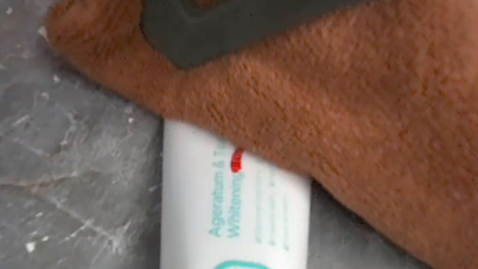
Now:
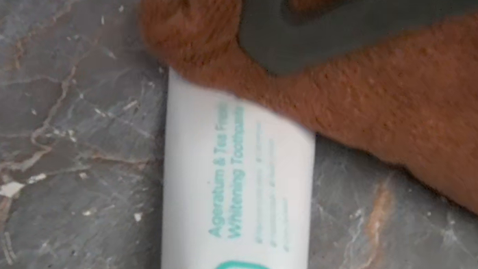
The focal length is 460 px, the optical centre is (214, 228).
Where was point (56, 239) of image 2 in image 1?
out of view
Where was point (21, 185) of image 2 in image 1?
out of view
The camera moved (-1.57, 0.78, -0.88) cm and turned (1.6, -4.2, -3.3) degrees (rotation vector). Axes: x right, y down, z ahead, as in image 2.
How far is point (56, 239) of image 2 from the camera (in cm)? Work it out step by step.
In image 1: out of view, so can't triangulate
Depth ≈ 11.2 cm
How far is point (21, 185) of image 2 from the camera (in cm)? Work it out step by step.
In image 1: out of view, so can't triangulate
Depth ≈ 11.4 cm
